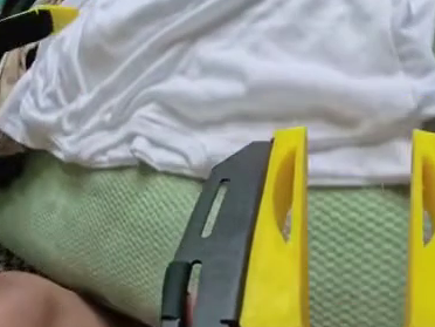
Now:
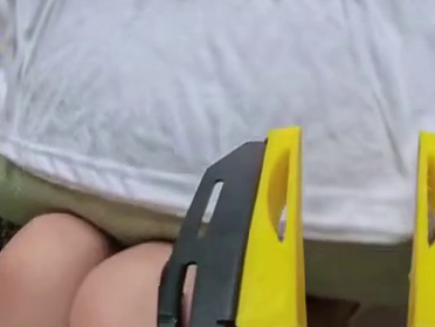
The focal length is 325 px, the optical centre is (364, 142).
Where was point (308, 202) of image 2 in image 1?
hidden
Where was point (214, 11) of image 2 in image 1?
[222, 132]
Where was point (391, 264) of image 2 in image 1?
out of view
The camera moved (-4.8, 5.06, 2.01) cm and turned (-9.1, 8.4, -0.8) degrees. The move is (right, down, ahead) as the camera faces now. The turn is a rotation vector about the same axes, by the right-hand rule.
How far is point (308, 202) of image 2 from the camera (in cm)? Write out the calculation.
Match in image 1: hidden, so can't triangulate
Estimated depth ≈ 20.3 cm
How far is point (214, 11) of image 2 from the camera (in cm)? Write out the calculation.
Match in image 1: (222, 132)
Lens distortion: too large to triangulate
Estimated depth ≈ 23.1 cm
